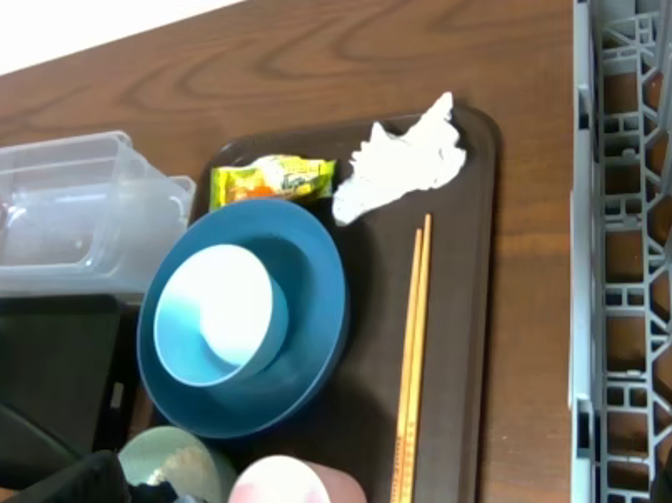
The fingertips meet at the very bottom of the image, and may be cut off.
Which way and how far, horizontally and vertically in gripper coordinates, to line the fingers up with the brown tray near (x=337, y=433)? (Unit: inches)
1.4 inches to the left; 8.1 inches down.
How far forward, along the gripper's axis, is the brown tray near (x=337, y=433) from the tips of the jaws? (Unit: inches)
Approximately 10.7 inches.
